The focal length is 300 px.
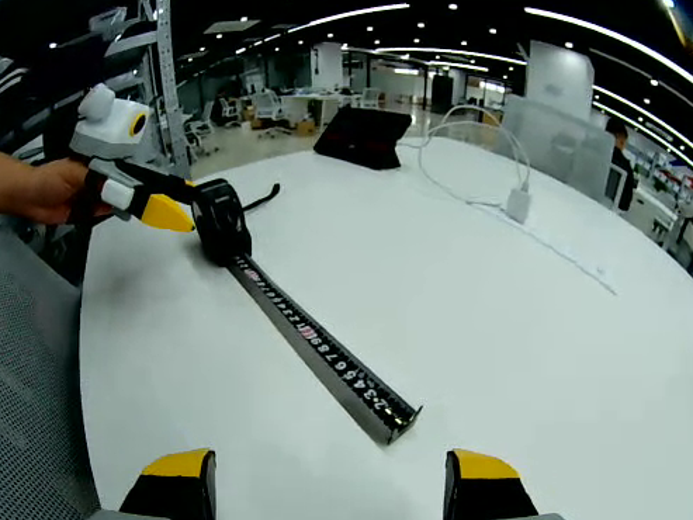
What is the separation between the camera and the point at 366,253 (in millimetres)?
321

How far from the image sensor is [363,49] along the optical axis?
4.621 meters

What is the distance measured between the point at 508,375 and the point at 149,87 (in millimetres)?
1773

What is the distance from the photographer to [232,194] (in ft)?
0.970

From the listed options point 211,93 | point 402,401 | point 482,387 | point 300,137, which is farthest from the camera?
point 211,93

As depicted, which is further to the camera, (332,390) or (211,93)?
(211,93)

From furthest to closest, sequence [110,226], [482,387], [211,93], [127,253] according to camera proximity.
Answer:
1. [211,93]
2. [110,226]
3. [127,253]
4. [482,387]

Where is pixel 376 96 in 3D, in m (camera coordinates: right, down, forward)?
(0.540, -2.926, 4.695)

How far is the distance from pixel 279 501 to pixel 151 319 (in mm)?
202

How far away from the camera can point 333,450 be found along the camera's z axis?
0.150m

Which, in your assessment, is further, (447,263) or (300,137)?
(300,137)

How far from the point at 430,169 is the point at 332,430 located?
0.548 m

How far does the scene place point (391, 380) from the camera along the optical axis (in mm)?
194

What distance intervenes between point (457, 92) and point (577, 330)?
6167 mm

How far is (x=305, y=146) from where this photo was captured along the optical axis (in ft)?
11.148

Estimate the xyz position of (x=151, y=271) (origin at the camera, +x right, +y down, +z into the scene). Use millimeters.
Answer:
(-229, 6, 296)

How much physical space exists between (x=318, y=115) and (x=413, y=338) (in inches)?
174.56

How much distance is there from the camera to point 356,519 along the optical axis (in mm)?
115

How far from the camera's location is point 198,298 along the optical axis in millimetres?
258

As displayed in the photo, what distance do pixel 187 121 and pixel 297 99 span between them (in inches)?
74.00

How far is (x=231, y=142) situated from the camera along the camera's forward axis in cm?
384.5

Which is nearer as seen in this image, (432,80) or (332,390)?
(332,390)

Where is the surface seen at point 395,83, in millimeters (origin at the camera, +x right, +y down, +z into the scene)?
(985, -3518, 5086)
